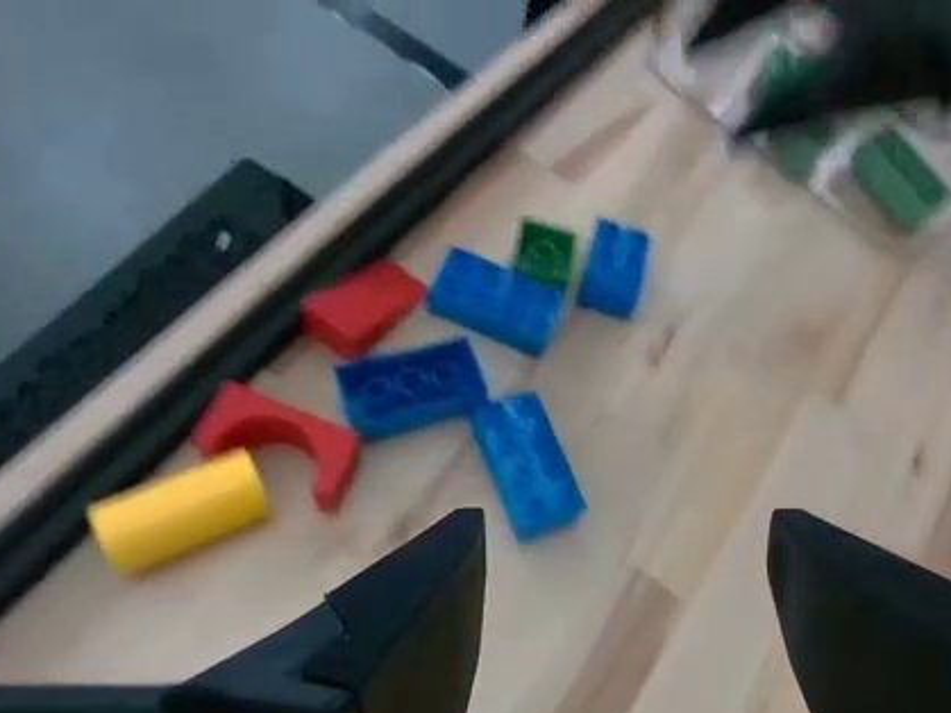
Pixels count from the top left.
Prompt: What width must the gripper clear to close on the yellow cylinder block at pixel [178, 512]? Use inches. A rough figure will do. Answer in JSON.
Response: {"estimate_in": 1}

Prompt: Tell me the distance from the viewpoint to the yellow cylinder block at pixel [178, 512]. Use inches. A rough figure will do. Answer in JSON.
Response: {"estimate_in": 11}

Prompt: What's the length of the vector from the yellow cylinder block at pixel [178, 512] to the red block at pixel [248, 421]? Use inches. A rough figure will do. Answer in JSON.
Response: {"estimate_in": 2}

